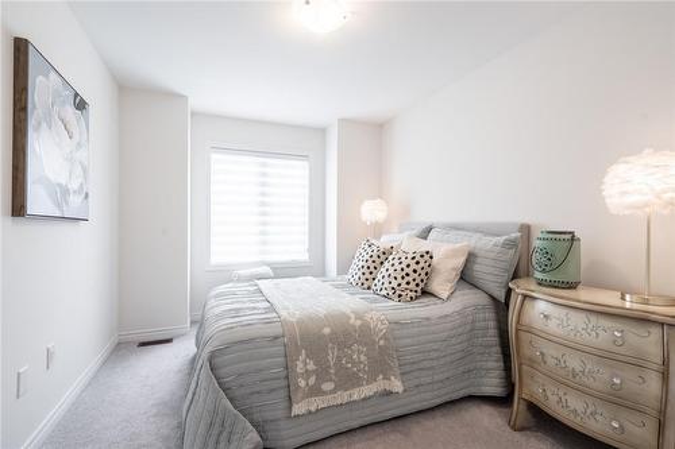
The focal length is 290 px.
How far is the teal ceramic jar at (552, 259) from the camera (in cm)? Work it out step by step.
Opposite edges: (555, 230), (555, 287)
Real span ≈ 31.0 cm
Span in the image = 287 − 230 = 57 px
Distance = focal length × real span ÷ span in the image = 290 × 31.0 ÷ 57 = 157.7 cm
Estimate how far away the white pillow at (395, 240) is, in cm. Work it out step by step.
Opposite edges: (380, 237), (408, 235)
Real span ≈ 26.6 cm
Span in the image = √((408 − 380)² + (237 − 235)²) = 28 px
Distance = focal length × real span ÷ span in the image = 290 × 26.6 ÷ 28 = 275.5 cm
